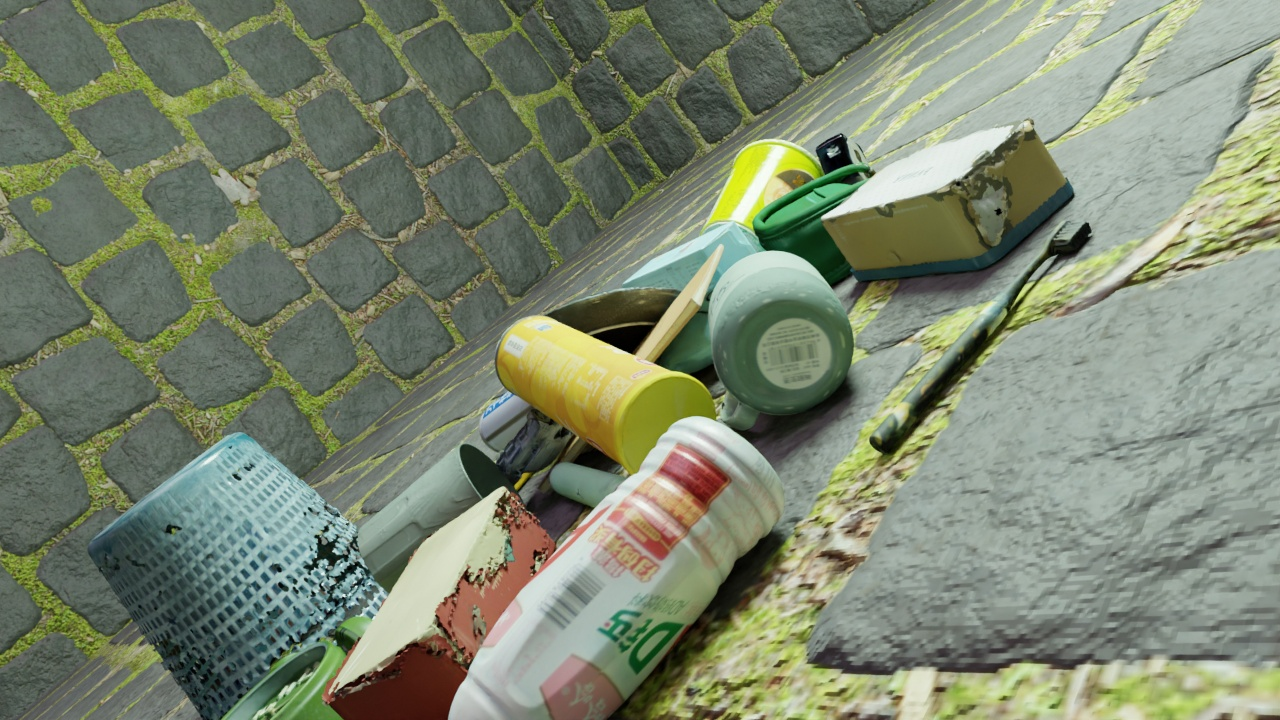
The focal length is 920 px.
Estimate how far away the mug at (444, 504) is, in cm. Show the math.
Edges: (366, 564), (493, 461)
Actual span across the line of sight ≈ 12.8 cm
Span in the image = √((493 − 366)² + (564 − 461)²) = 164 px
Depth = focal length × actual span ÷ span in the image = 920 × 12.8 ÷ 164 = 71.8 cm
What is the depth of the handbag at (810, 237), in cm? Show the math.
Edges: (761, 245), (873, 173)
Actual span across the line of sight ≈ 11.3 cm
Span in the image = √((873 − 761)² + (245 − 173)²) = 133 px
Depth = focal length × actual span ÷ span in the image = 920 × 11.3 ÷ 133 = 78.2 cm
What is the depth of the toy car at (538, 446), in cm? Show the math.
Edges: (552, 420), (510, 482)
Actual span across the line of sight ≈ 6.2 cm
Span in the image = √((552 − 510)² + (482 − 420)²) = 75 px
Depth = focal length × actual span ÷ span in the image = 920 × 6.2 ÷ 75 = 76.1 cm
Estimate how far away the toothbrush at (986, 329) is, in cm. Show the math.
Edges: (1084, 222), (875, 449)
Actual span across the line of sight ≈ 15.5 cm
Span in the image = √((1084 − 875)² + (449 − 222)²) = 309 px
Depth = focal length × actual span ÷ span in the image = 920 × 15.5 ÷ 309 = 46.1 cm
